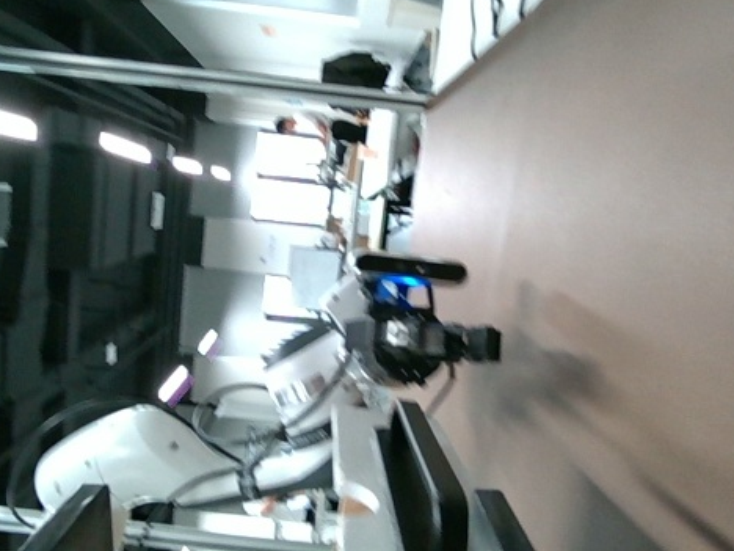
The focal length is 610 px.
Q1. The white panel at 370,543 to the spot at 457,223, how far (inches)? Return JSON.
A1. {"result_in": 30.1}

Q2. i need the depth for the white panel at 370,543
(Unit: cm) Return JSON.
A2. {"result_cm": 24.6}

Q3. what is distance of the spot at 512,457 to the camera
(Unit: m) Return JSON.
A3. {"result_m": 0.609}

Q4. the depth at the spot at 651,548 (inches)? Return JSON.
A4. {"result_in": 14.1}

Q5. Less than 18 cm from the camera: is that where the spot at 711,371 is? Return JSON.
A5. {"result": false}

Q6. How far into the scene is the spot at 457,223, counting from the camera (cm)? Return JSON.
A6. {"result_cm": 97.3}

